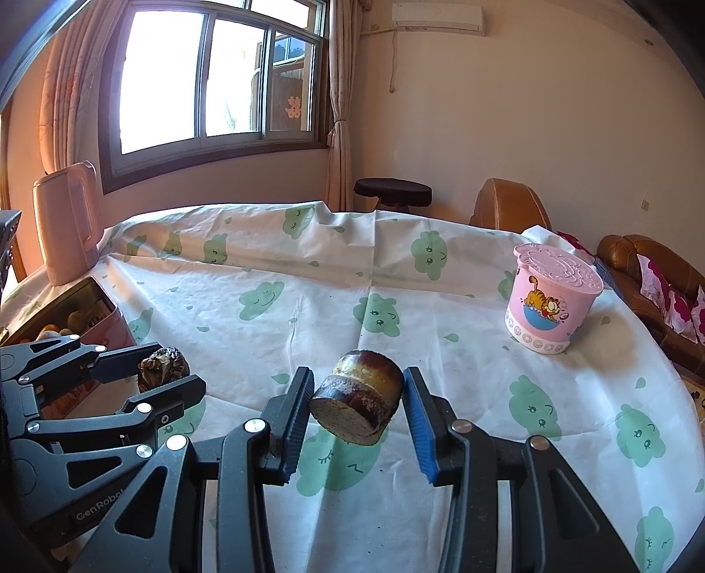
Q1. How far into the scene is point 483,253, counting from the camera?
1) 309 mm 2) 94 mm 3) 52 mm 4) 170 mm
A1. 1

Q2. How far into the scene is point 557,433, counting from the camera?
1) 145 mm 2) 270 mm
A2. 1

Q3. How far into the scene is point 239,135, counting from the camera?
1) 670 mm 2) 5198 mm 3) 1327 mm 4) 2626 mm
A3. 3

Q4. How far into the scene is point 312,509, counting from the camera?
1) 112 mm 2) 56 mm
A4. 1

Q5. How far into the scene is point 404,176, counting from the camera?
1) 4225 mm 2) 2180 mm
A5. 2

Q6. How far into the scene is point 267,152, counting from the camera?
1) 1513 mm 2) 477 mm 3) 849 mm
A6. 1

Q7. Depth reading at point 170,302?
1) 98 mm 2) 257 mm 3) 159 mm
A7. 2

